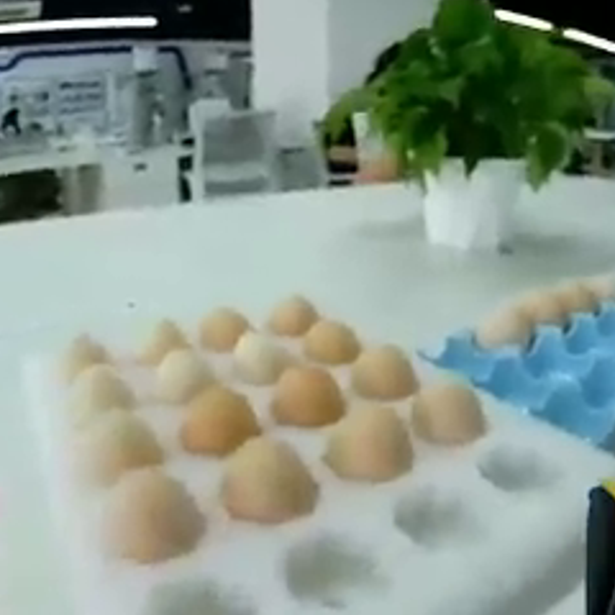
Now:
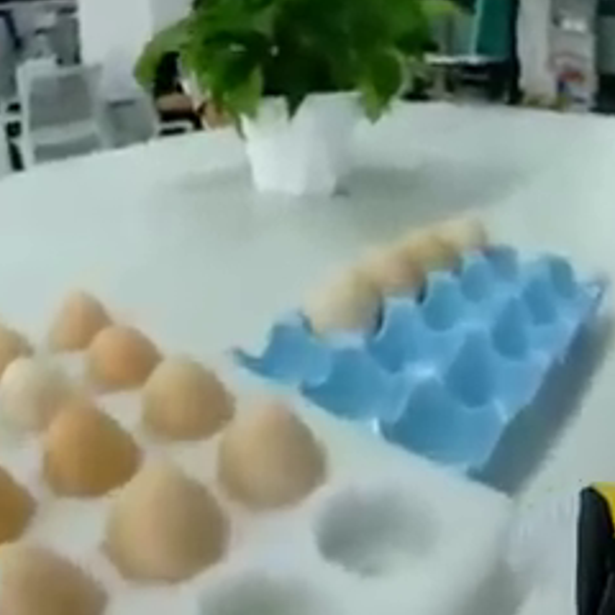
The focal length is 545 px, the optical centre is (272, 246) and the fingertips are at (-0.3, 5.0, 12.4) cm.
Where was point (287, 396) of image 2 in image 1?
[463, 381]
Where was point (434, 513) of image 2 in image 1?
[561, 468]
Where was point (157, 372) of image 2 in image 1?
[363, 356]
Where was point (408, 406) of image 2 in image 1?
[549, 400]
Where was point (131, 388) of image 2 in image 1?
[342, 364]
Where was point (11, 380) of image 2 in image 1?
[244, 347]
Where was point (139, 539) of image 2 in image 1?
[354, 453]
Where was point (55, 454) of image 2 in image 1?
[281, 398]
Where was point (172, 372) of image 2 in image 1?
[376, 356]
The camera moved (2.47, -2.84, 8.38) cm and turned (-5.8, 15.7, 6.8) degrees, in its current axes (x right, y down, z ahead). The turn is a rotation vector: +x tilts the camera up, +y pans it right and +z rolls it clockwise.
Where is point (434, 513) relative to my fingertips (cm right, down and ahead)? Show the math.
Same point in image 1: (561, 468)
Lens distortion: large, but it has little effect on this depth
Without the rotation = (561, 468) rotated by (5.8, -15.7, -6.8) degrees = (402, 365)
Parallax in y = 365 - 513 = -148 px
Pixels from centre = 365 - 246 = 119 px
Depth = (focal length * move down - pixels from centre * move ahead) / parallax = (545 * (-2.84) - 119 * 8.38) / (-148) = (-1547.8 - 997.22) / (-148) = -2545.02 / (-148) = 17.2 cm
Right of the camera ≈ 5.8 cm
Down from the camera ≈ 9.6 cm
From the fingertips = (right, down, depth) - fingertips = (5.8, 9.6, 17.2) - (-0.3, 5.0, 12.4) = (6.1, 4.6, 4.8) cm
Would the fingertips close on that exact spot? no
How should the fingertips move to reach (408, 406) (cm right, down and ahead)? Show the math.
Same point in image 1: (549, 400)
Lens distortion: too large to triangulate
Estimated depth ≈ 23.2 cm
Right of the camera ≈ 6.1 cm
Down from the camera ≈ 7.2 cm
From the fingertips = (right, down, depth) - fingertips = (6.1, 7.2, 23.2) - (-0.3, 5.0, 12.4) = (6.4, 2.2, 10.8) cm
Would the fingertips close on that exact spot? no
